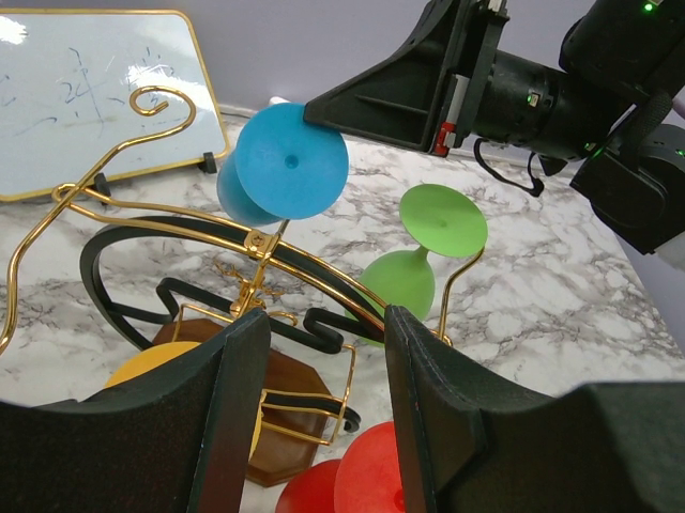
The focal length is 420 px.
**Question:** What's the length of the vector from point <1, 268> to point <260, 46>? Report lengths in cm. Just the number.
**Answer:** 46.5

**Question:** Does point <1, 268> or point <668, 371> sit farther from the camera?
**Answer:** point <668, 371>

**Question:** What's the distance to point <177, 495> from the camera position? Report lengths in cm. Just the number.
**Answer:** 7.0

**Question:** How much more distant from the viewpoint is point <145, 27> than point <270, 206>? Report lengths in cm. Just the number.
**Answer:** 29.4

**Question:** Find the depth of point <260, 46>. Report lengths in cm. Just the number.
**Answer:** 65.0

